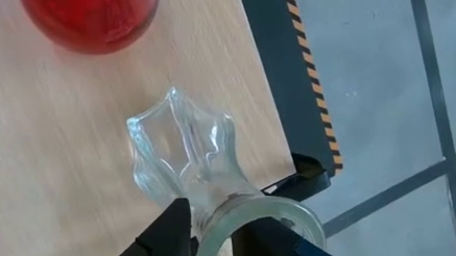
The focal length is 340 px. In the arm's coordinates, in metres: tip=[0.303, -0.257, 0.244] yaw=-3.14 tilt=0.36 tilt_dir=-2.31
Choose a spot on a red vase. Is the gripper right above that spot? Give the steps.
Red vase: pixel (91, 3)
Where the gripper would land: (156, 169)
Gap right in the image ≈ -0.037 m
Gap up in the image ≈ 0.079 m
Image right, in the arm's axes = (cos(yaw), sin(yaw)) = (cos(-3.14), sin(-3.14)) = (-1.000, -0.002)
Image up, in the arm's axes = (-sin(yaw), cos(yaw)) = (0.002, -1.000)
Move = gap right × image right + gap up × image up = -0.037 × (-1.000, -0.002) + 0.079 × (0.002, -1.000) = (0.037, -0.079) m
Target = tip + move = (0.303, -0.257) + (0.037, -0.079) = (0.340, -0.336) m
Distance to move = √(0.037² + (-0.079)²) = 0.087 m
Lined up (within 0.02 m)? 0.087 ≥ 0.02, so no
